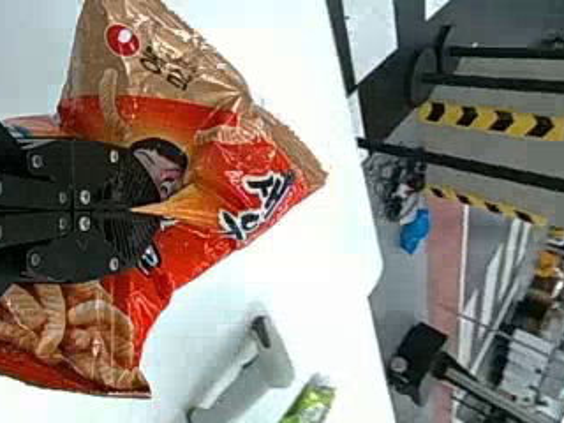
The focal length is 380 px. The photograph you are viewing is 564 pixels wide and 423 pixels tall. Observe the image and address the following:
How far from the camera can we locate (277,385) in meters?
0.49

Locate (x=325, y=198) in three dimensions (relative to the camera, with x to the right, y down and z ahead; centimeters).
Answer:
(6.5, -2.0, 57.8)

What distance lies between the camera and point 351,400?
1022 millimetres

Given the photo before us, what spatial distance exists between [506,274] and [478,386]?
15.045ft

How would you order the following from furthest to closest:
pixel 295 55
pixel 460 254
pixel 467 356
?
pixel 467 356, pixel 460 254, pixel 295 55

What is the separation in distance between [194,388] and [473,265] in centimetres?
516.8

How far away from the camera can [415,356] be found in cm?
340.7

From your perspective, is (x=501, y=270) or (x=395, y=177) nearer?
(x=395, y=177)

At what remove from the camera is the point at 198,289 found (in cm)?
44.3

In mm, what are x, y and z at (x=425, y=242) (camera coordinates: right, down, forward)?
(1237, 266, 3297)

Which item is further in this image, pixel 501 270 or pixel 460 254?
pixel 501 270

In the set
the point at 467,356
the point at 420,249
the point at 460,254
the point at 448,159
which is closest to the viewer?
the point at 448,159

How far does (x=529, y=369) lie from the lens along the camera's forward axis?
7618 millimetres

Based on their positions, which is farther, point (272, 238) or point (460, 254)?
point (460, 254)

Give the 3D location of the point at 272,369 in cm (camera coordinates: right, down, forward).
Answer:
(-1.3, 20.5, 49.5)

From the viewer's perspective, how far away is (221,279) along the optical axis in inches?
18.31

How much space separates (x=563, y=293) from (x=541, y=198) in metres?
8.71

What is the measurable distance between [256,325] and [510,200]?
2.35 m

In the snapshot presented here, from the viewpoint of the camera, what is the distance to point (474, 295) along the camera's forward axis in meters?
5.55

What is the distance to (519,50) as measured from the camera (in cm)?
220.2

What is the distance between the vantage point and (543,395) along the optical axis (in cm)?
725.6

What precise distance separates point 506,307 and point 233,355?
9428mm

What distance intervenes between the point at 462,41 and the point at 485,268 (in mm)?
3987
